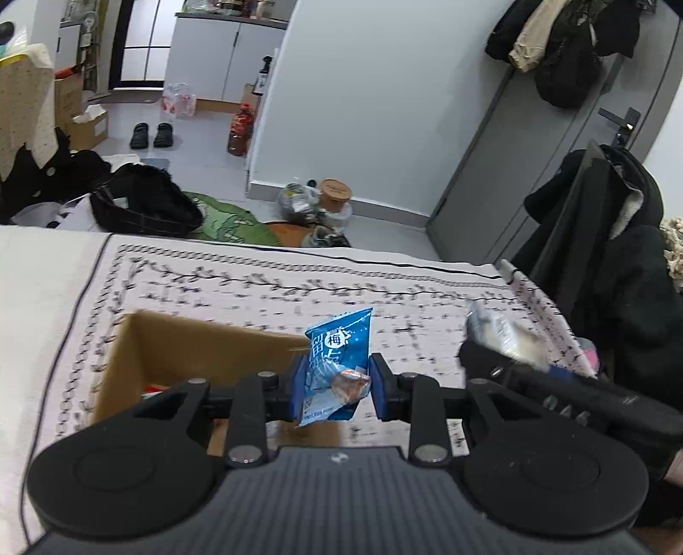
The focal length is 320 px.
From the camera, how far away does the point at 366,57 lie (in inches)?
39.59

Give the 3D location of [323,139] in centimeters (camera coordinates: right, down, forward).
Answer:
(-6.2, -61.6, 125.2)

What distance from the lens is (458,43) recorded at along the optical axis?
95.8cm

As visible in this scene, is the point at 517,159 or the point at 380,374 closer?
the point at 380,374

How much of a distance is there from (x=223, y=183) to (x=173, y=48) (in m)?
1.431

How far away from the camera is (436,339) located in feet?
1.317

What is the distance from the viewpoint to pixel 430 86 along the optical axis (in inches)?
43.78

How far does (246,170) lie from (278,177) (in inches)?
10.53

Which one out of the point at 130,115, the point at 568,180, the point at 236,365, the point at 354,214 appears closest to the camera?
the point at 236,365

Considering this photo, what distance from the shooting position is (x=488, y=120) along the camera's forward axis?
3.992 feet

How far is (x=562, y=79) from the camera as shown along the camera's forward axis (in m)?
0.701

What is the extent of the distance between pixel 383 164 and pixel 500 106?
2.087 ft

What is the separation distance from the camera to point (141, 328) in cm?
20.5

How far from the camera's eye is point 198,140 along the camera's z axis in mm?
1609

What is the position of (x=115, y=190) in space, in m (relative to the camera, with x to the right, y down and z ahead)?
(-0.680, -0.288, 0.763)

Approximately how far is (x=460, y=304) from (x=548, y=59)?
1029 mm

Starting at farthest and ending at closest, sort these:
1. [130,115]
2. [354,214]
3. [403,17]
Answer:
[130,115] > [354,214] > [403,17]

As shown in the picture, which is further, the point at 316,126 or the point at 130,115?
the point at 130,115

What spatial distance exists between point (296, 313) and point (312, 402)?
24.7 centimetres

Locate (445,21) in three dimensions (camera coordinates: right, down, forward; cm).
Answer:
(43.0, -105.1, 88.6)

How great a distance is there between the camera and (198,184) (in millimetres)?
1308

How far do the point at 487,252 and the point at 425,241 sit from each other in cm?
40.2

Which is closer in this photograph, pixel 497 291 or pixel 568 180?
pixel 497 291
